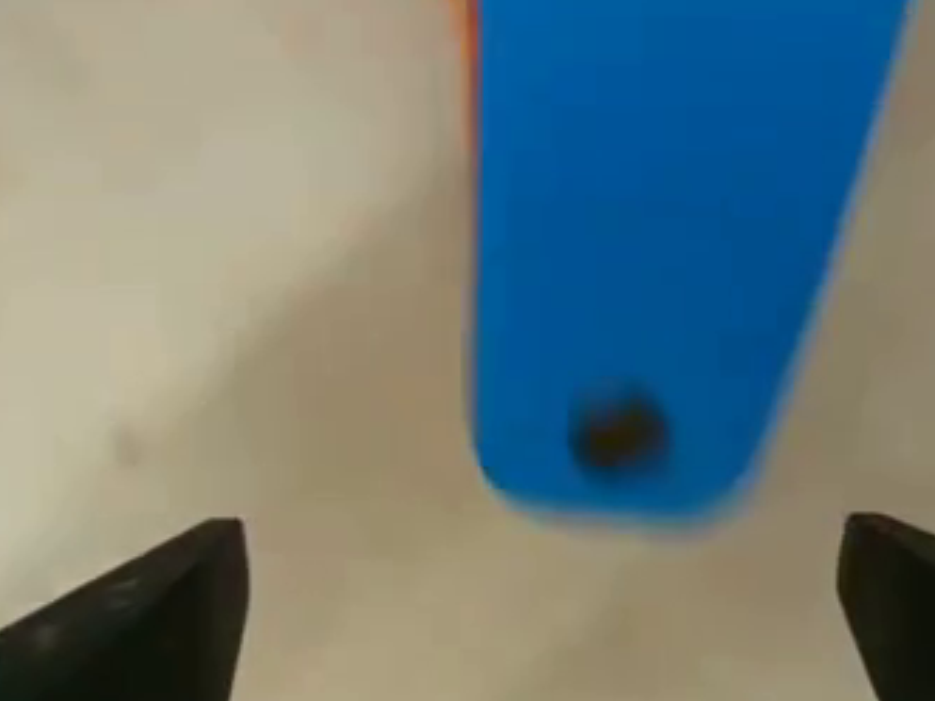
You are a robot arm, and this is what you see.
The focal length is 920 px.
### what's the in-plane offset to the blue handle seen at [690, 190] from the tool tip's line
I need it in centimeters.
Right: 0.9 cm, then up: 4.5 cm.

